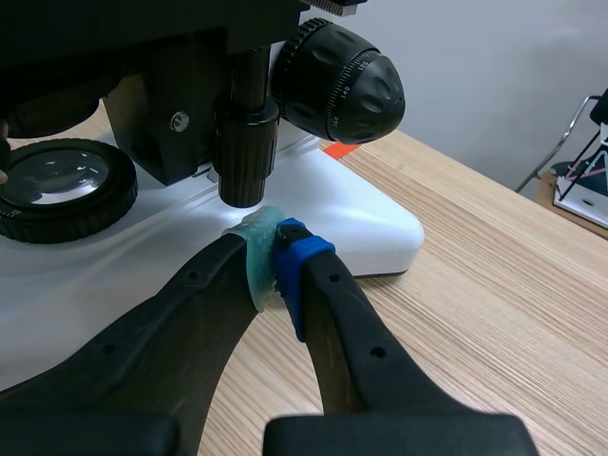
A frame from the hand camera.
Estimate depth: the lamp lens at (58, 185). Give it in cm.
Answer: 16.5 cm.
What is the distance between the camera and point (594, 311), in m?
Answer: 0.283 m.
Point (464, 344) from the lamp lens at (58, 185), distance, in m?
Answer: 0.248 m.
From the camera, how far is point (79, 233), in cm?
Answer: 16.3 cm.
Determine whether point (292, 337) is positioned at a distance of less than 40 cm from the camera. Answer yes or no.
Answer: Yes.
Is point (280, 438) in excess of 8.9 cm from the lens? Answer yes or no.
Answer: No.
